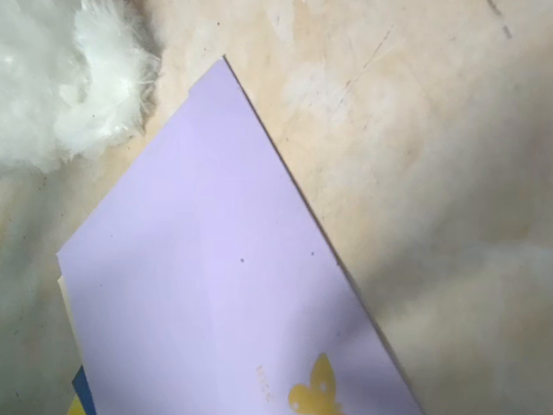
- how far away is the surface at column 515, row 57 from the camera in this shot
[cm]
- Depth: 9.0 centimeters.
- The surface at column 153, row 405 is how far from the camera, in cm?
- Roughly 16.4 centimeters from the viewpoint.
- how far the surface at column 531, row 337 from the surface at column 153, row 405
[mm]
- About 135 millimeters apart.
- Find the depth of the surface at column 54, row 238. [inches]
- Estimated at 9.0 inches.
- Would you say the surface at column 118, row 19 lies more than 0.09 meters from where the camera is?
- yes
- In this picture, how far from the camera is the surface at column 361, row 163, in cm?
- Depth: 11.4 centimeters.
